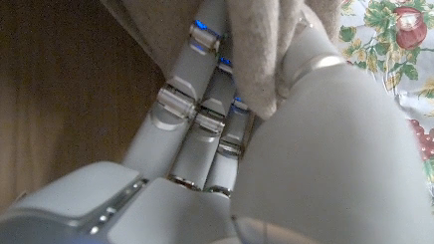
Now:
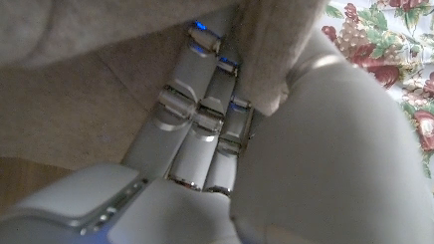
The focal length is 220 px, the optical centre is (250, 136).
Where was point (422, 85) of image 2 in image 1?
out of view
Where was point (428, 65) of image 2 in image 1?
out of view
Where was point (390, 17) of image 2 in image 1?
out of view
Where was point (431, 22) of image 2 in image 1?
out of view
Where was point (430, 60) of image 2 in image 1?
out of view
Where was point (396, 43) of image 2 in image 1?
out of view
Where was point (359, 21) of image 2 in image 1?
out of view
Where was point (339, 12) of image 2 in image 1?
out of view
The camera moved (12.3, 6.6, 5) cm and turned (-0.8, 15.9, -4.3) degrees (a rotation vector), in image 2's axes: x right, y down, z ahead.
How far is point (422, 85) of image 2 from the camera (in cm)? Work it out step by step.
Same point in image 1: out of view, so can't triangulate
Depth by eye ≈ 53.0 cm
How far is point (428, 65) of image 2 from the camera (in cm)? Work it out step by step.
Same point in image 1: out of view, so can't triangulate
Depth by eye ≈ 52.1 cm
